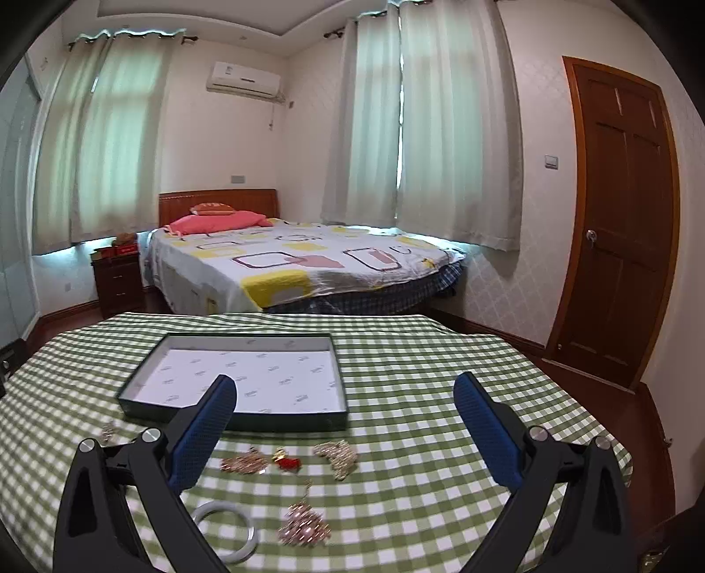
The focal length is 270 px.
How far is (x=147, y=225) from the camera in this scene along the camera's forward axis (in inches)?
74.42

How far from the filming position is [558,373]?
1.243 m

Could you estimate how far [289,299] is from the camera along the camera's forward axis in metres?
0.769

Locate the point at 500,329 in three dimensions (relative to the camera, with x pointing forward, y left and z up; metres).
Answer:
(1.577, -1.054, -0.179)

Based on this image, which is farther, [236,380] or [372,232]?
[372,232]

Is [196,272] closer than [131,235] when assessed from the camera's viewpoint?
Yes

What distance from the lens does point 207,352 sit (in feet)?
1.500

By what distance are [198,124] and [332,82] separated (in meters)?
1.433

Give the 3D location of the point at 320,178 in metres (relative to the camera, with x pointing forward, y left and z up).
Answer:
(2.435, 0.226, 1.222)

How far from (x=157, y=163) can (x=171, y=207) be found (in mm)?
473

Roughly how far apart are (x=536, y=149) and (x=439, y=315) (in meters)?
1.356

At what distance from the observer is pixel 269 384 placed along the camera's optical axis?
15.48 inches

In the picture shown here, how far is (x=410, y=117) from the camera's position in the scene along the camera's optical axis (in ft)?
5.137

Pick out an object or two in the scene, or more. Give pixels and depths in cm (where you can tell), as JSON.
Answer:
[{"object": "gold pendant", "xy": [304, 525], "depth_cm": 18.5}, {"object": "gold chain", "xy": [337, 454]}, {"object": "white bangle", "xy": [229, 531]}, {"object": "wooden door", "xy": [617, 221]}, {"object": "gold brooch", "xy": [245, 463], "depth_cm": 24.9}, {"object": "red charm", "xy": [289, 461], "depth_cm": 25.6}]

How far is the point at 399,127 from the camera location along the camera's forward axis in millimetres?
1687

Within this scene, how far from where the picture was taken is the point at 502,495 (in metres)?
0.202

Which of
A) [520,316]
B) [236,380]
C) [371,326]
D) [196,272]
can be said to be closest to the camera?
[236,380]

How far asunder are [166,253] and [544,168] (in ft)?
7.720
